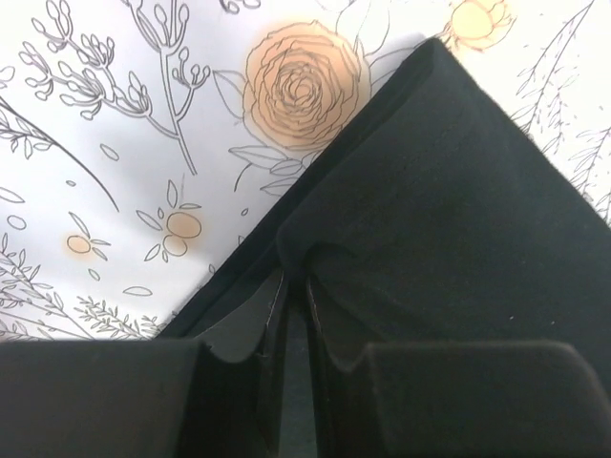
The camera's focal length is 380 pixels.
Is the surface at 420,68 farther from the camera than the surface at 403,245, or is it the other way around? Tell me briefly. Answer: The more distant is the surface at 403,245.
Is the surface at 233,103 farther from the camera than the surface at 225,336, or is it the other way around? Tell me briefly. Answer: The more distant is the surface at 233,103.
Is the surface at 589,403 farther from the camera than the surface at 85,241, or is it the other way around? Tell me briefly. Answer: The more distant is the surface at 85,241.
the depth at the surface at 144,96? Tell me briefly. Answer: Estimated at 11.7 cm.
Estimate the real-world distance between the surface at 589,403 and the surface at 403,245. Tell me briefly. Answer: Best guess: 11.4 cm.
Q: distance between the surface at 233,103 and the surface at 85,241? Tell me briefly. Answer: Roughly 7.9 cm.
